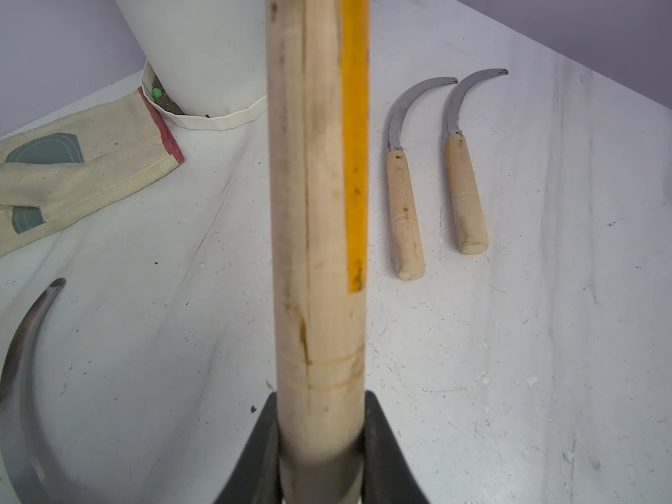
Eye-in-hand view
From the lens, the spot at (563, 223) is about 0.288 meters away.
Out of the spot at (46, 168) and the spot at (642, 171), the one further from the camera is the spot at (642, 171).
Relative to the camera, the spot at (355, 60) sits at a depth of 0.054 meters.
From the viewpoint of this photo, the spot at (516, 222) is 0.285 meters away.
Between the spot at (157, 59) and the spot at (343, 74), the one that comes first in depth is the spot at (343, 74).
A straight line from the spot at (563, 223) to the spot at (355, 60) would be 0.322 meters long.
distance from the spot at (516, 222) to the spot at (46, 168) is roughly 0.456 meters
